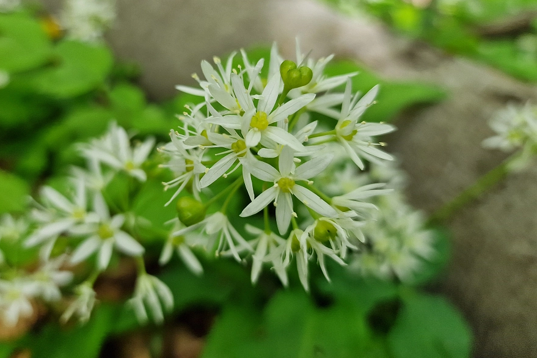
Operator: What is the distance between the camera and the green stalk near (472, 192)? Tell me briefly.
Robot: Looks like 13.9 cm.
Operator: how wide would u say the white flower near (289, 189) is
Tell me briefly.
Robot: Roughly 1.9 cm.
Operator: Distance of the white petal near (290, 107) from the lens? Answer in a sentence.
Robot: The camera is 8.5 cm from the white petal near (290, 107).
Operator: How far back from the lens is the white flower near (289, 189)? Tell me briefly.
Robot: Estimated at 8.6 cm.
